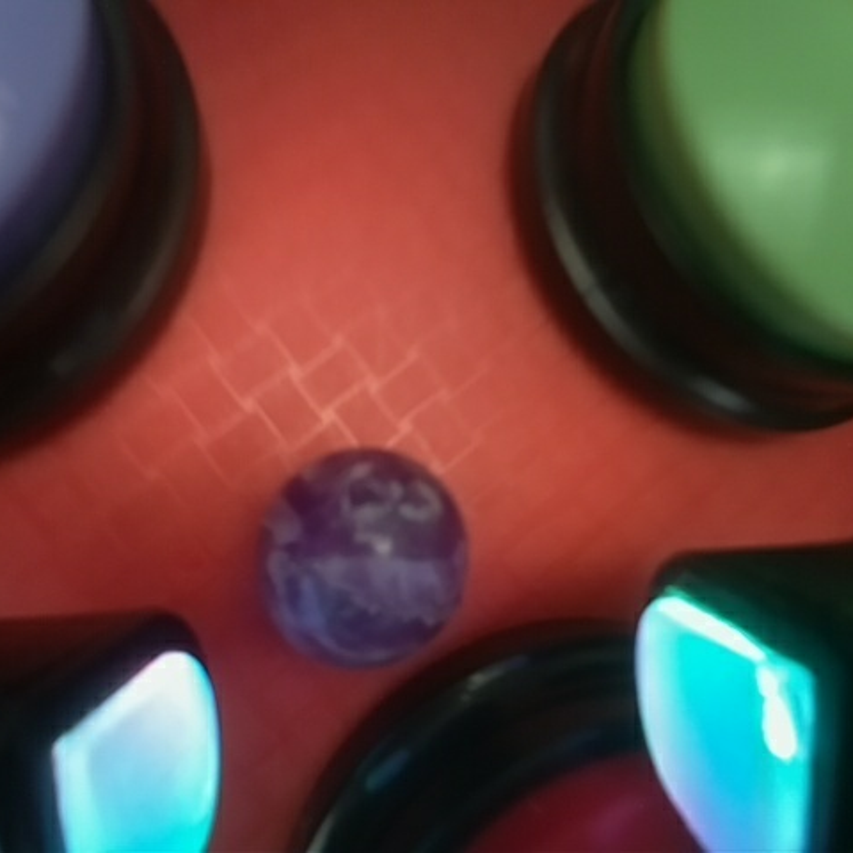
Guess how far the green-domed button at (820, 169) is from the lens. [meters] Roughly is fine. Approximately 0.07 meters
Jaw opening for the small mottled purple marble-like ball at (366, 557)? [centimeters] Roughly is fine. Approximately 2 centimeters
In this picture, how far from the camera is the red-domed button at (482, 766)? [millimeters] Approximately 67 millimeters
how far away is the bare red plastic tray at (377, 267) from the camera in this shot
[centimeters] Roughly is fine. Approximately 9 centimeters
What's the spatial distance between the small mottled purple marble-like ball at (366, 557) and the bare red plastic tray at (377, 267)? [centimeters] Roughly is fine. Approximately 5 centimeters
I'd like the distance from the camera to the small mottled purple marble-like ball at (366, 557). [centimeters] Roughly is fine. Approximately 6 centimeters
